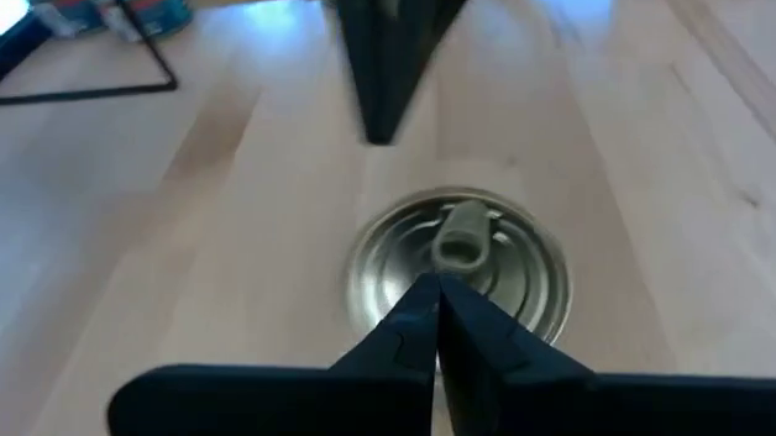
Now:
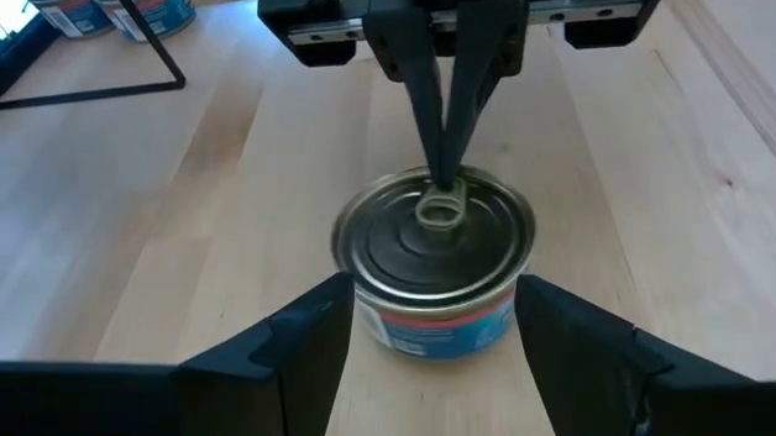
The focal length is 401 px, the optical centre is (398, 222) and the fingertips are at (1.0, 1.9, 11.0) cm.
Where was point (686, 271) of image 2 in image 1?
[710, 296]
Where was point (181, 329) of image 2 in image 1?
[158, 346]
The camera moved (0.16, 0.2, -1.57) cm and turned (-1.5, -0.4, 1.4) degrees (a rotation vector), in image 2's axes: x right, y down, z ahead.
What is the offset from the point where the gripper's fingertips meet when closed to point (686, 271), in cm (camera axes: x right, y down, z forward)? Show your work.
In image 1: (710, 296)
Lens distortion: small
Corrected for the turn = (710, 296) rotated by (1.5, 0.4, -1.4) degrees = (715, 278)
Shift in x = 715 - 686 = 29 px
Pixels from centre = 715 - 398 = 317 px
Depth = (focal length · move right - pixels from centre · move ahead) / shift = (401 · 0.16 - 317 · (-1.57)) / 29 = (64.16 - (-497.69)) / 29 = 561.85 / 29 = 19.4 cm
Right of the camera ≈ 14.1 cm
Down from the camera ≈ 2.4 cm
From the fingertips = (right, down, depth) - fingertips = (14.1, 2.4, 19.4) - (1.0, 1.9, 11.0) = (13.1, 0.5, 8.4) cm
Between the fingers? no
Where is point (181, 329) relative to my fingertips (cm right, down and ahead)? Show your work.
In image 1: (158, 346)
Lens distortion: small
Corrected for the turn = (158, 346) rotated by (1.5, 0.4, -1.4) degrees = (167, 340)
Shift in x = 167 - 181 = -14 px
Pixels from centre = 167 - 398 = -231 px
Depth = (focal length · move right - pixels from centre · move ahead) / shift = (401 · 0.16 - (-231) · (-1.57)) / (-14) = (64.16 - 362.67) / (-14) = -298.51 / (-14) = 21.3 cm
Right of the camera = (x - centre x) · depth / focal length = (181 - 398) · 21.3 / 401 = -11.5 cm
Down from the camera = (y - centre y) · depth / focal length = (329 - 222) · 21.3 / 401 = 5.7 cm
From the fingertips = (right, down, depth) - fingertips = (-11.5, 5.7, 21.3) - (1.0, 1.9, 11.0) = (-12.5, 3.8, 10.3) cm
Between the fingers? no
